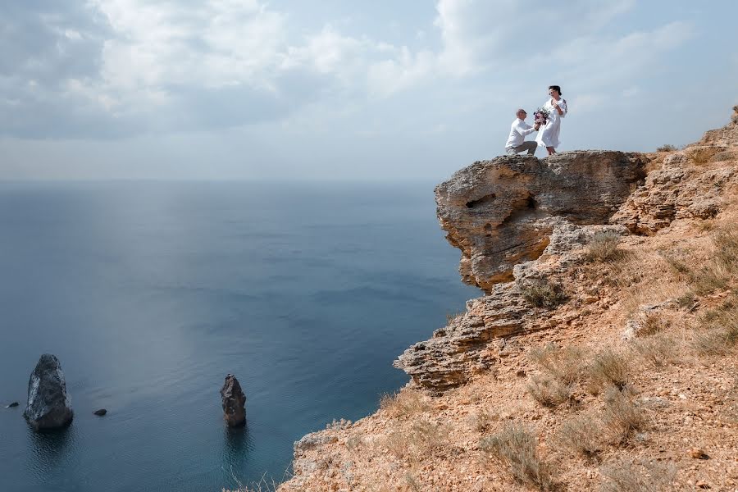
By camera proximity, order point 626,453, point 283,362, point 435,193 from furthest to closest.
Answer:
point 283,362, point 435,193, point 626,453

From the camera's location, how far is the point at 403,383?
45.2 meters

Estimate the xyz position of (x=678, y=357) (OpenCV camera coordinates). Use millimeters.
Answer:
(4760, 1708, 6691)

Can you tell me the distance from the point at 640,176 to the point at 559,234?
13.5 feet

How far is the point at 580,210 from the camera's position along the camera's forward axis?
1359cm

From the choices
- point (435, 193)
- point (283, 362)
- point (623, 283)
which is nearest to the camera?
point (623, 283)

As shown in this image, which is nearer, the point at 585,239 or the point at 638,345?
the point at 638,345

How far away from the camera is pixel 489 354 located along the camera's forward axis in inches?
392

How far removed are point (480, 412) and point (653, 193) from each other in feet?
29.6

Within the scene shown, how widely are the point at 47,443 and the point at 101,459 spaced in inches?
278

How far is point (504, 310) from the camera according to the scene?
10484 mm

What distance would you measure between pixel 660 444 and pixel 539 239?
9122 millimetres

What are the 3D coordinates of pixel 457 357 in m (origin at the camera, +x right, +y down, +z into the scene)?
(2.08, 2.64, 10.27)

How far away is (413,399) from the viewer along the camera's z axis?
9742 mm

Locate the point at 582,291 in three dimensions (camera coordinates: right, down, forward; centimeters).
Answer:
(505, 108, 1028)

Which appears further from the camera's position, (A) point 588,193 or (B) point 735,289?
(A) point 588,193

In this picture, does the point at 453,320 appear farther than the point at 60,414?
No

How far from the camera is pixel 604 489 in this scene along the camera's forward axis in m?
4.73

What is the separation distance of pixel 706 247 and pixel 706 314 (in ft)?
9.94

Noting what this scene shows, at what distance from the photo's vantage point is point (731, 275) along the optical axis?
8.30 m

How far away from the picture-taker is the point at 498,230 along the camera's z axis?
1431 cm

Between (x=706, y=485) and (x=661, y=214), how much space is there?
31.5 feet

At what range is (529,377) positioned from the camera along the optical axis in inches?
337
